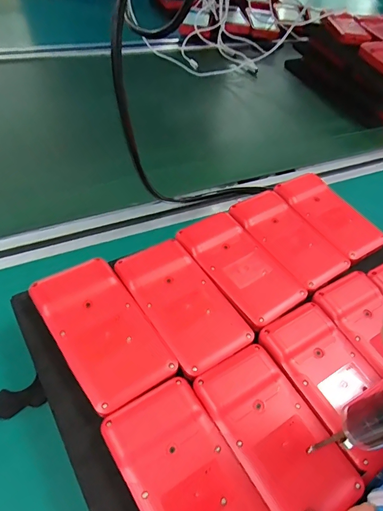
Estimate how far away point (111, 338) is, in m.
0.252
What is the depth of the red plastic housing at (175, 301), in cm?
28.3
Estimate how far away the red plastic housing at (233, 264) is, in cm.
31.3
